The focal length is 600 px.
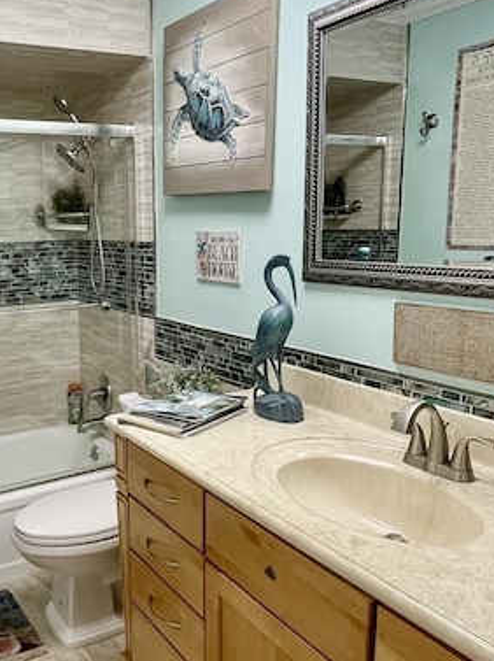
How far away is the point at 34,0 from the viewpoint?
208cm

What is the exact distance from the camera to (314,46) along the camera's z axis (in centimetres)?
172

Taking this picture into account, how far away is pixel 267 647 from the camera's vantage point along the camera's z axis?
3.89ft

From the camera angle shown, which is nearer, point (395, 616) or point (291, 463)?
point (395, 616)

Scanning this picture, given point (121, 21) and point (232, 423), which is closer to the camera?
point (232, 423)

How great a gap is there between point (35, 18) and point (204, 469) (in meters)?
1.75

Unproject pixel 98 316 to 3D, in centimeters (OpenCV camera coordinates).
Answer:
(-77, -7, 295)

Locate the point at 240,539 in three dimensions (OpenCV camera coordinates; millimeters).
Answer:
(-25, 420, 1222)

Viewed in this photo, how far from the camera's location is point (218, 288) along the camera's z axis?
2159 mm

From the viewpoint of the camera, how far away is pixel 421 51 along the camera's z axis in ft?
4.96

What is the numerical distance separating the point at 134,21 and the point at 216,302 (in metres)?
1.14

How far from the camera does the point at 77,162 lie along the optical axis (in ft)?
8.98

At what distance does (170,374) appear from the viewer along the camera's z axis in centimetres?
216

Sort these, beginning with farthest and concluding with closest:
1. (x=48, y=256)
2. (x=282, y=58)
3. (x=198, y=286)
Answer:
(x=48, y=256), (x=198, y=286), (x=282, y=58)

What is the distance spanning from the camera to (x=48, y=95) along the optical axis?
292cm

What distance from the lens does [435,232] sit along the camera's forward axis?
1508 mm

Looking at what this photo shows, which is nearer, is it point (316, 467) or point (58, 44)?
point (316, 467)

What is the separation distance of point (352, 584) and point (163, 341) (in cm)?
160

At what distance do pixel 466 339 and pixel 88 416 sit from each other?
2.06 m

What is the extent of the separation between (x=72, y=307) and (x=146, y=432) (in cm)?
173

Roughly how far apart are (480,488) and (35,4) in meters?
2.07

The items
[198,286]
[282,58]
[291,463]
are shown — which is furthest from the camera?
[198,286]

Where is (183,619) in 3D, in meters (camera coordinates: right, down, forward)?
(-0.17, 0.70, 1.43)
